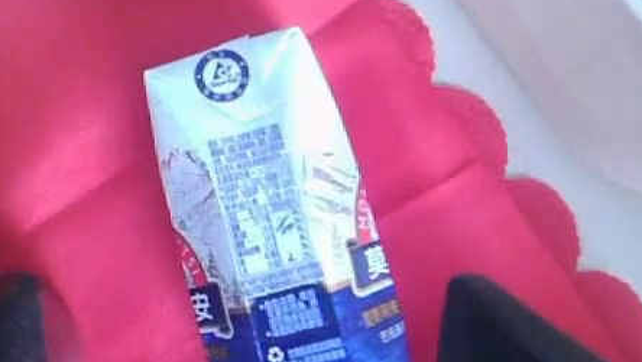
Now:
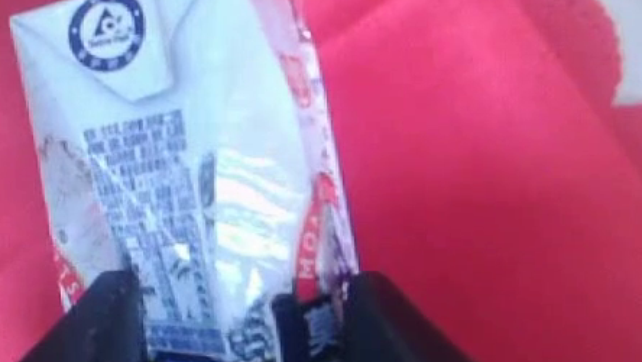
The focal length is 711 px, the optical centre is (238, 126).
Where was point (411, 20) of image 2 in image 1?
[437, 204]
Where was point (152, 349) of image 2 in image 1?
moved
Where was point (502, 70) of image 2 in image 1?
[499, 240]
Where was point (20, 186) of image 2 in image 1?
[151, 313]
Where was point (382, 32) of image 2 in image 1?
[418, 211]
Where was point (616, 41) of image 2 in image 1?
[572, 224]
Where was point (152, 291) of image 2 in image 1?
moved
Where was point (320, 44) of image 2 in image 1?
[375, 217]
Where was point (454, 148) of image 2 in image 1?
hidden
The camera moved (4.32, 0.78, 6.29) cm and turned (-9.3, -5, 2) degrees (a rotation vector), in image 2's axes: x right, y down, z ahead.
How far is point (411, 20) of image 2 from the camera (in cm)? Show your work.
In image 1: (437, 204)
Lens distortion: small
Without the rotation = (437, 204) rotated by (9.3, 5, -2) degrees = (506, 81)
Parallax in x = 506 - 411 = 95 px
Pixels from centre = 506 - 238 = 268 px
Depth = (focal length * move right - pixels from centre * move ahead) / parallax = (711 * 4.32 - 268 * 6.29) / 95 = (3071.52 - 1685.72) / 95 = 1385.8 / 95 = 14.6 cm
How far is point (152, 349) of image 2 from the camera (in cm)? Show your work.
In image 1: it moved, so can't triangulate
Depth by eye ~ 10.9 cm
